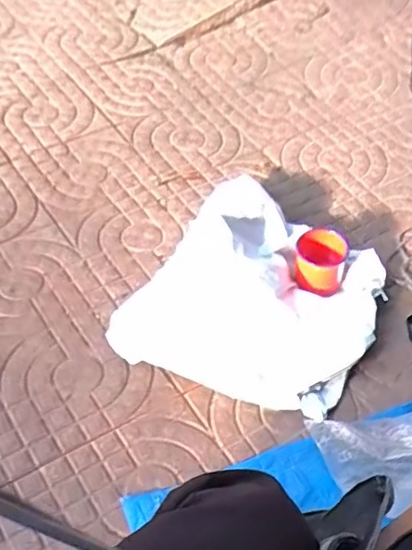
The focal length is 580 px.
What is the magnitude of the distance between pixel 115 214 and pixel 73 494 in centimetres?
63.3

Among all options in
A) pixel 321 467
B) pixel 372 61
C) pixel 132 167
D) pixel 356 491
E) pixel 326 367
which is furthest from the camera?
pixel 372 61

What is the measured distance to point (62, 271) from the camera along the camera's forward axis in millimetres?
1210

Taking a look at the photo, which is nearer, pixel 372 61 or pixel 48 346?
pixel 48 346

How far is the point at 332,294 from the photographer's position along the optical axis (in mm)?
1103

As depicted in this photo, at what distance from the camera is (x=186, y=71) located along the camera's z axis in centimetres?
177.8

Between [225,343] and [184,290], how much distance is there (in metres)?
0.119

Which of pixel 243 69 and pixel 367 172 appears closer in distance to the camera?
pixel 367 172

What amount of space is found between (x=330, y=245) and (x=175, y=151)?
512 millimetres

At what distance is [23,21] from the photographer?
2.202 metres

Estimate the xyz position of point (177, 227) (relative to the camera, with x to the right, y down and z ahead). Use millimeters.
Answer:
(-52, -86, 1283)

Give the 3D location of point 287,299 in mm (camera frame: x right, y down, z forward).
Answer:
(148, 46, 1051)

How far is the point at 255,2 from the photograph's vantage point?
6.125ft

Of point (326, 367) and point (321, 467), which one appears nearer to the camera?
point (321, 467)

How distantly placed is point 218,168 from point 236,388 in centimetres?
64.7

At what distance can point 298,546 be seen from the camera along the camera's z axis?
404 millimetres

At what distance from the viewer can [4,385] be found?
100.9 centimetres

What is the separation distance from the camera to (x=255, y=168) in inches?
55.29

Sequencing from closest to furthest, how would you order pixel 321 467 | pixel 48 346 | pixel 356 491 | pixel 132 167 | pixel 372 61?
pixel 356 491
pixel 321 467
pixel 48 346
pixel 132 167
pixel 372 61

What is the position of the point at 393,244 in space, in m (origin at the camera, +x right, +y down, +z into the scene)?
(0.397, -0.062, 1.222)

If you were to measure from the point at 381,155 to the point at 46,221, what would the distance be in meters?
0.784

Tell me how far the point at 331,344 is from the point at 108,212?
57.2cm

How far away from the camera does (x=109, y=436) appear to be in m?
0.920
